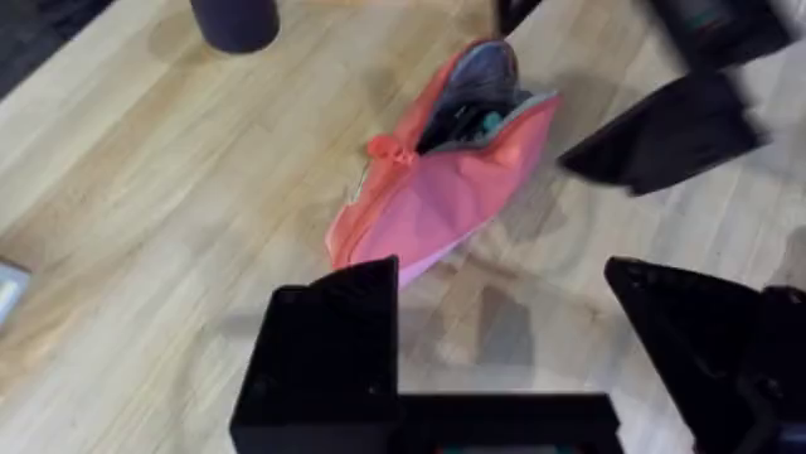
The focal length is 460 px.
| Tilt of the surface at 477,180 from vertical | 41 deg |
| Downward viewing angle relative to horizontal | 71 deg |
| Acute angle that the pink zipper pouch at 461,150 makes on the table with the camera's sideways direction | 49 deg |
